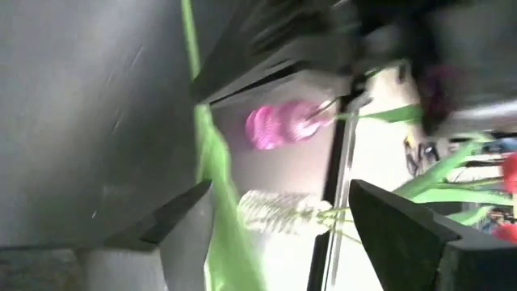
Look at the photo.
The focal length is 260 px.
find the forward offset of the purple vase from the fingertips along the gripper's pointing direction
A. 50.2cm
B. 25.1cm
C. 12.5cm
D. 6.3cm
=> B
